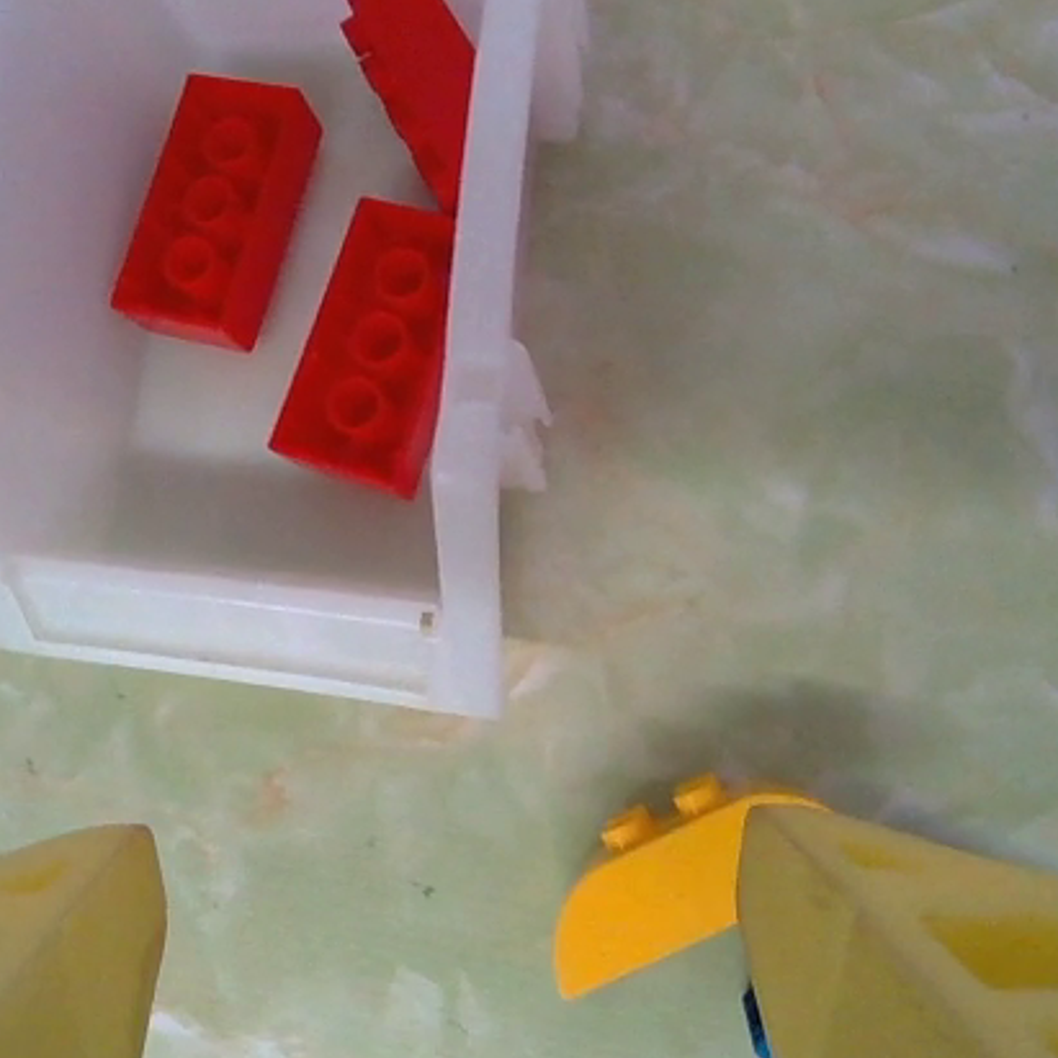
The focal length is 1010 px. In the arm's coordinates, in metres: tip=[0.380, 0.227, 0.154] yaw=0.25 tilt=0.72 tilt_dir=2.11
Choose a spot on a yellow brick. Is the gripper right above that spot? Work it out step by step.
Yellow brick: at (652, 897)
Going straight down, the gripper lands at: (594, 779)
Error right in the image ≈ 0.013 m
Error up in the image ≈ -0.020 m
Image right, in the arm's axes = (cos(yaw), sin(yaw)) = (cos(0.25), sin(0.25)) = (0.969, 0.247)
Image up, in the arm's axes = (-sin(yaw), cos(yaw)) = (-0.247, 0.969)
Move = error right · image right + error up · image up = 0.013 · (0.969, 0.247) + (-0.020) · (-0.247, 0.969) = (0.018, -0.016) m
Target = tip + move = (0.380, 0.227) + (0.018, -0.016) = (0.398, 0.211) m
Length of the move = √(0.018² + (-0.016)²) = 0.024 m
Lined up (within 0.02 m)? 0.024 ≥ 0.02, so no
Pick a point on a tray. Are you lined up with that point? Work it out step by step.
Tray: at (482, 238)
Going straight down, the gripper lands at: (594, 779)
Error right in the image ≈ -0.005 m
Error up in the image ≈ 0.092 m
Image right, in the arm's axes = (cos(yaw), sin(yaw)) = (cos(0.25), sin(0.25)) = (0.969, 0.247)
Image up, in the arm's axes = (-sin(yaw), cos(yaw)) = (-0.247, 0.969)
Move = error right · image right + error up · image up = -0.005 · (0.969, 0.247) + 0.092 · (-0.247, 0.969) = (-0.028, 0.088) m
Target = tip + move = (0.380, 0.227) + (-0.028, 0.088) = (0.352, 0.315) m
Length of the move = √((-0.028)² + 0.088²) = 0.092 m
Lined up (within 0.02 m)? 0.092 ≥ 0.02, so no
